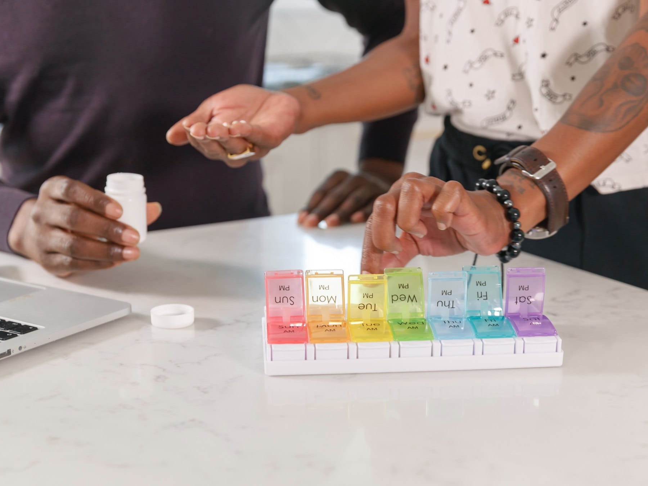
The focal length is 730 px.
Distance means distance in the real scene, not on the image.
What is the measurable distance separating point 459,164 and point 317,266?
1.14 feet

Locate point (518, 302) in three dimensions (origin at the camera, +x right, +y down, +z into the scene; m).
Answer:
(0.20, 0.06, 0.74)

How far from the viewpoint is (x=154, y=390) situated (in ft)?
2.17

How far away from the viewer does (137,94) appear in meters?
1.38

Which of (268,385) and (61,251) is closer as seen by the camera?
(268,385)

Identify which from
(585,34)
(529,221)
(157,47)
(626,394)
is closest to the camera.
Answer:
(626,394)

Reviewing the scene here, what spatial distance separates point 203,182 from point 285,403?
935 mm

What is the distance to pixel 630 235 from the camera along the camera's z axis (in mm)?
1106

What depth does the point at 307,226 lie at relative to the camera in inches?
48.5

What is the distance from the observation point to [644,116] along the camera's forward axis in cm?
86

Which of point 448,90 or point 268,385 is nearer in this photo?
point 268,385

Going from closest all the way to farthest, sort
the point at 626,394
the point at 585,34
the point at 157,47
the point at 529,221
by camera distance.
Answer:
the point at 626,394 < the point at 529,221 < the point at 585,34 < the point at 157,47

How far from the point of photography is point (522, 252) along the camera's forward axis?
1.12 m

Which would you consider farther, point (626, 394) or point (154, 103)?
point (154, 103)

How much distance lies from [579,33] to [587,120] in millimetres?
231

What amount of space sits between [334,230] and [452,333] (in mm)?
533

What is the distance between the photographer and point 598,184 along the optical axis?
1051 mm

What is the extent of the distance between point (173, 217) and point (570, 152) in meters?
0.88

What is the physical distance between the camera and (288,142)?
2826mm

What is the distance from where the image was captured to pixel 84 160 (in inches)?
55.5

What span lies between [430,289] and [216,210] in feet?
2.90

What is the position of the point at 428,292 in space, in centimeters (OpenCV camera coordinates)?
(10, 5, 73)

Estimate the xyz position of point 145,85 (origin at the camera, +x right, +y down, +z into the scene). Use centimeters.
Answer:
(-33, -29, 138)
